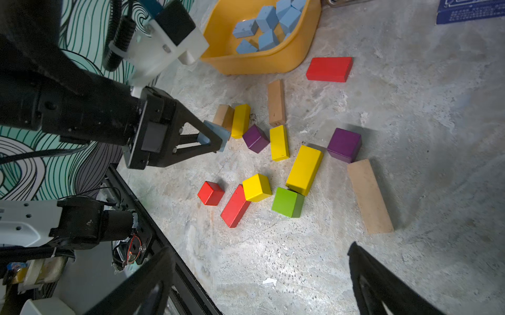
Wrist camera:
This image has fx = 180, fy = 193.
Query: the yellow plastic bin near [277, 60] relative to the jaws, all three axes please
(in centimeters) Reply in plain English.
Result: The fingertips need to go 3.2 centimeters right, 8.8 centimeters up and 25.7 centimeters forward.
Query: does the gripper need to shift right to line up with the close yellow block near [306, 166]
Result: Yes.
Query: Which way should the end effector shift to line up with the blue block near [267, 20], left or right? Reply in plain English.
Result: The blue block near [267, 20]? right.
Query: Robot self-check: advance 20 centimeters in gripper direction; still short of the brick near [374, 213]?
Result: No.
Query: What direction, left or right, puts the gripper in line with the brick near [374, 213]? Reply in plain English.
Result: Going by the photo, right.
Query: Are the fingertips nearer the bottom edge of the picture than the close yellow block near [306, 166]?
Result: Yes.
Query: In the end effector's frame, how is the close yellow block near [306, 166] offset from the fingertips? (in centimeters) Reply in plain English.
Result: Using the gripper's own axes, the move from the fingertips to the close yellow block near [306, 166] is 6.6 centimeters right, 3.4 centimeters down and 14.9 centimeters forward.
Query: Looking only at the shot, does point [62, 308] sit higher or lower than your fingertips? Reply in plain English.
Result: Point [62, 308] is lower in the shot.
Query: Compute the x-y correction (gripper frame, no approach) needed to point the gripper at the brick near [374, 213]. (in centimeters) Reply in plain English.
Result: To center the brick near [374, 213] on the tool axis, the gripper moves 12.6 centimeters right and 5.1 centimeters down.
